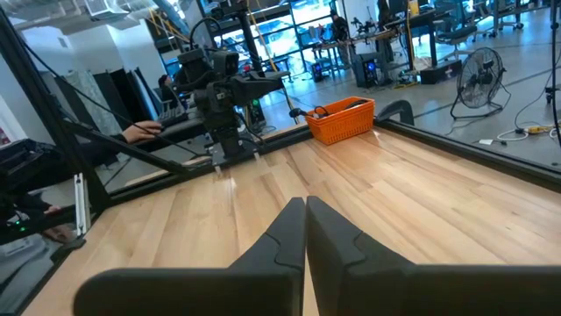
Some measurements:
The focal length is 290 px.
depth reading for the spot at [323, 15] - 4.72m
measured distance the spot at [304, 47] to the spot at [336, 178] - 4.71m
true distance the spot at [71, 261] to the spot at [323, 15] - 5.07m
